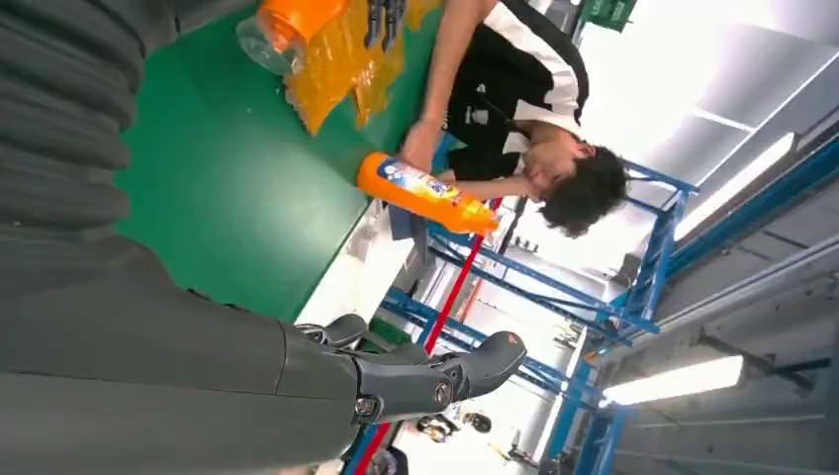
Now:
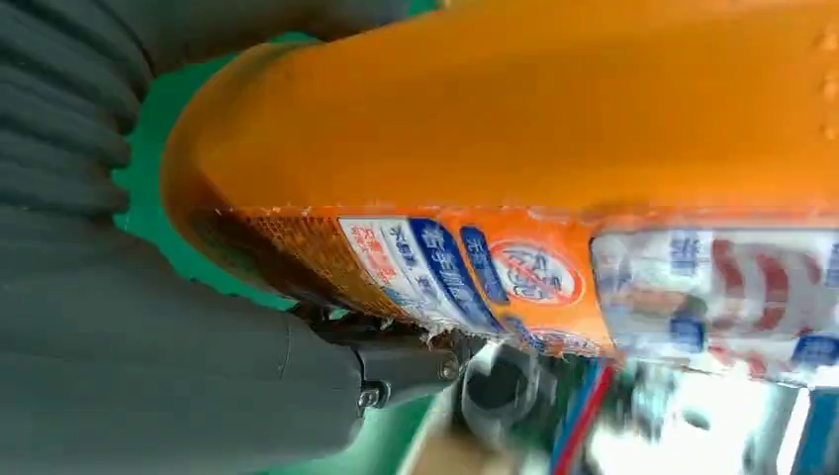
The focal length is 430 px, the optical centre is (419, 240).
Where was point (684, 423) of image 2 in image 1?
[470, 427]
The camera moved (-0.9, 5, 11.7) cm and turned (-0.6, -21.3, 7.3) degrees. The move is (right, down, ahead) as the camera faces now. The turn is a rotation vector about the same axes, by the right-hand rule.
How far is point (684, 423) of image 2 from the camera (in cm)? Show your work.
In image 1: (470, 427)
Lens distortion: small
With the camera's turn undone = (470, 427) rotated by (0.6, 21.3, -7.3) degrees = (675, 427)
Parallax in x = 675 - 684 = -9 px, too small to triangulate
Estimated depth ≈ 326.1 cm
